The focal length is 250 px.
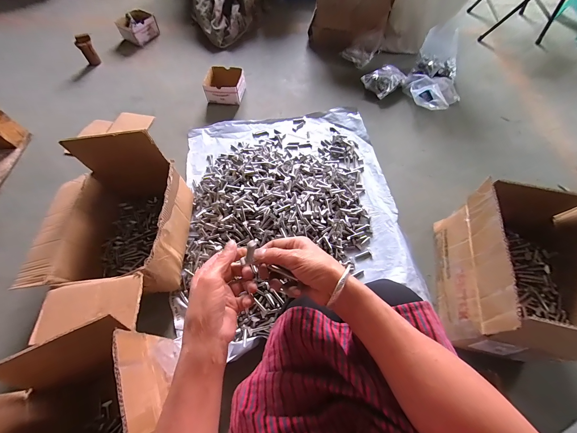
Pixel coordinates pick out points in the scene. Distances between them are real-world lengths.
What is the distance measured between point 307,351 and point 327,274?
0.114 m

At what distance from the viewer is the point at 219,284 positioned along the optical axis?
27.6cm

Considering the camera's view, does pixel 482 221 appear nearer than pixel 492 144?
Yes

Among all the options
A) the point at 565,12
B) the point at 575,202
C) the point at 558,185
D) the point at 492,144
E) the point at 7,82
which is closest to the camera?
the point at 575,202

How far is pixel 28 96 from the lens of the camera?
1161 millimetres

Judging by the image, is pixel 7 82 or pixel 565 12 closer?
pixel 7 82

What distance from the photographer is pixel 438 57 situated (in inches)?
43.10

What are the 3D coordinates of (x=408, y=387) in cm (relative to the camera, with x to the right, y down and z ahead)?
(12.0, 17.2, 25.2)

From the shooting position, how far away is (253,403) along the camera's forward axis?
13.31 inches

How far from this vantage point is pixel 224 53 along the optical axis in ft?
4.352

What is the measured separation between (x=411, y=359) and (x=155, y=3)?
210.4cm

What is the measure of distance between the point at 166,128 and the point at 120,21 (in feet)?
2.775

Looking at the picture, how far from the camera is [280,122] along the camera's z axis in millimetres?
1061

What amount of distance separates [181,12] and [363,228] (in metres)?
1.663

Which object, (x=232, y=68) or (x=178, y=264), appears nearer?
(x=178, y=264)

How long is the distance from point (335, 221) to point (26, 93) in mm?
1531

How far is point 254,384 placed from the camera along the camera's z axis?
35.2 cm

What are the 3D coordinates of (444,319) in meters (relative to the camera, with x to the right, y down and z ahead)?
(0.396, 0.260, 0.637)

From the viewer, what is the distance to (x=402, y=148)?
971 mm

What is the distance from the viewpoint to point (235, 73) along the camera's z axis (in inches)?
43.19

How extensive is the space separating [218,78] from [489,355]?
1323mm

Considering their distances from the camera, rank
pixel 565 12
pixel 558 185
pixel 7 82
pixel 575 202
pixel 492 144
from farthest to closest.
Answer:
1. pixel 565 12
2. pixel 7 82
3. pixel 492 144
4. pixel 558 185
5. pixel 575 202

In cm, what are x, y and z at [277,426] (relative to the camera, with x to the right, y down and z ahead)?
(-1.3, 24.4, 29.3)
